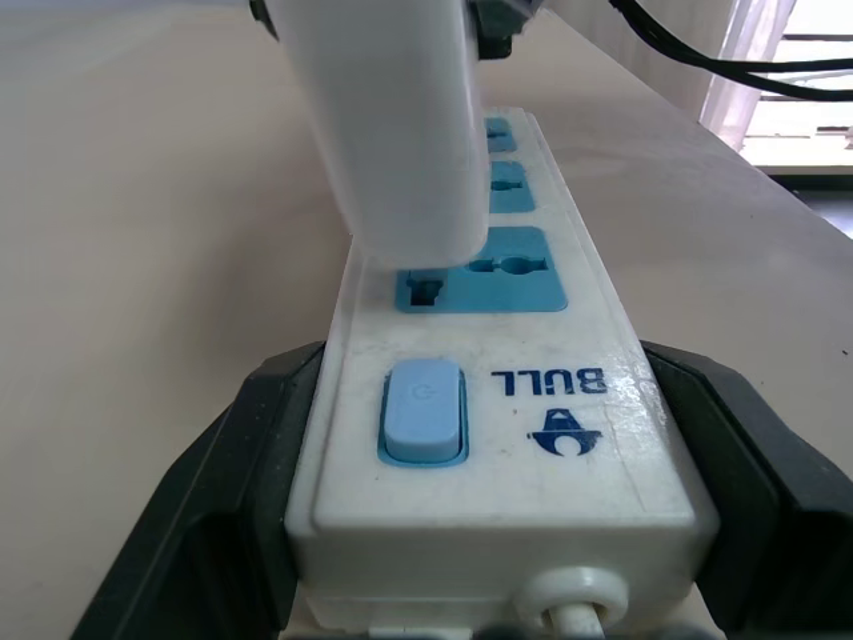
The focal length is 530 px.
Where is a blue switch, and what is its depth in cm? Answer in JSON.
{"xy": [424, 407], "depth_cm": 7.6}
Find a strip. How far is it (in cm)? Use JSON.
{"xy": [533, 442], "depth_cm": 7.5}
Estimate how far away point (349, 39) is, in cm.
6.2
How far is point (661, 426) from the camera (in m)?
0.07
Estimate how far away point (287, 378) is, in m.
0.08
